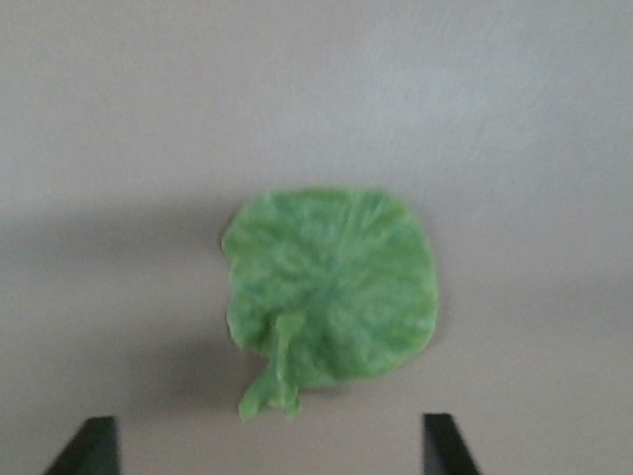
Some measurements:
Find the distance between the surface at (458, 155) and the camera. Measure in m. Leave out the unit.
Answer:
0.312
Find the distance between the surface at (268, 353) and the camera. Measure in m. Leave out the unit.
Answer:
0.324
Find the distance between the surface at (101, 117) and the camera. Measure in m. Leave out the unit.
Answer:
0.311
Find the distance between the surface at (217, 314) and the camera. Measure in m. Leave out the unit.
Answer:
0.324
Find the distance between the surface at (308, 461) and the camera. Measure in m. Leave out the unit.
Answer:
0.332
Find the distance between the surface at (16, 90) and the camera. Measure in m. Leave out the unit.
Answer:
0.310
